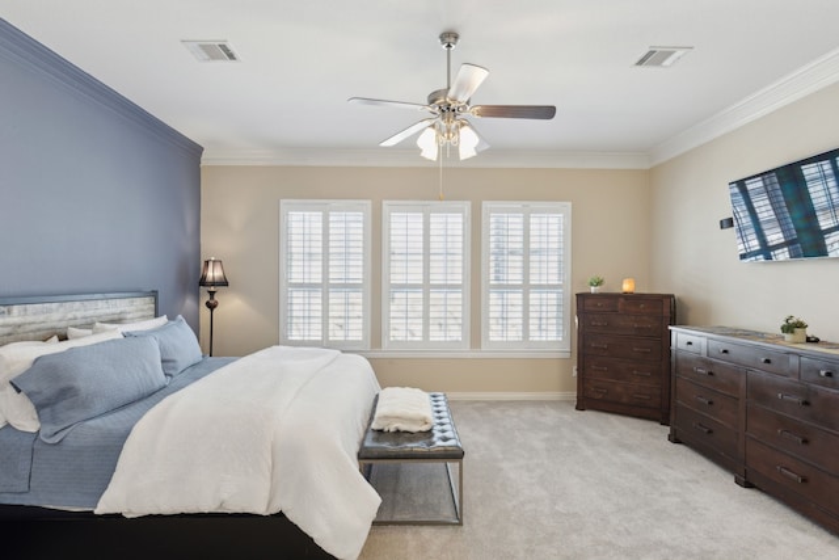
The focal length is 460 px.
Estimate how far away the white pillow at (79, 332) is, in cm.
306.4
